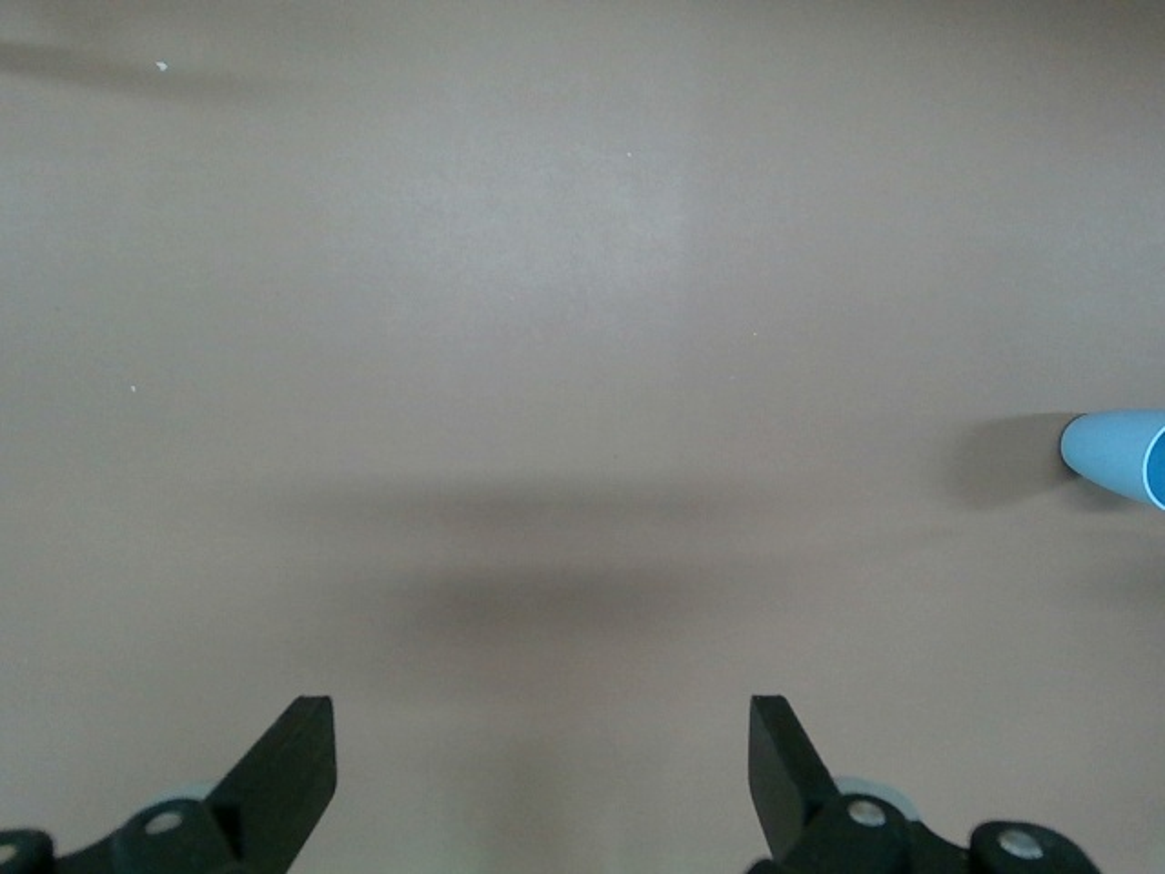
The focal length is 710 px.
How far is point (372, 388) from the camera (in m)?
0.571
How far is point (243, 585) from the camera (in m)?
0.596
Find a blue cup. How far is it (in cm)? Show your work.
Location: (1114, 450)
Edges: (1113, 412), (1113, 490)
Size in the image = 490 − 412 = 78 px
True size ≈ 6.4 cm
Distance from the camera = focal length × true size ÷ size in the image = 710 × 6.4 ÷ 78 = 58.3 cm
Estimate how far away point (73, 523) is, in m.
0.577
